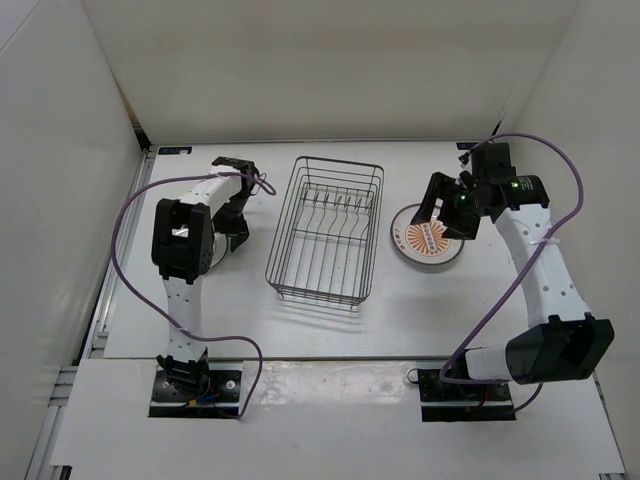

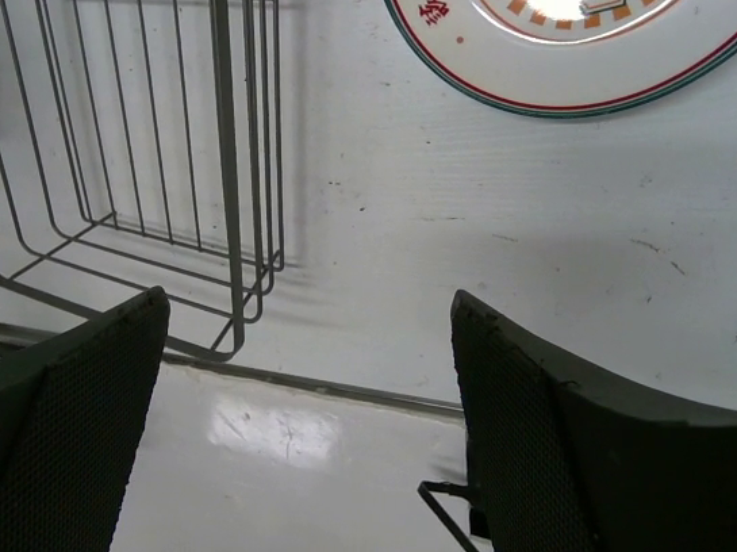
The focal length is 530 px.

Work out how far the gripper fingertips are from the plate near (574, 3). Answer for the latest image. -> ~22.2 centimetres
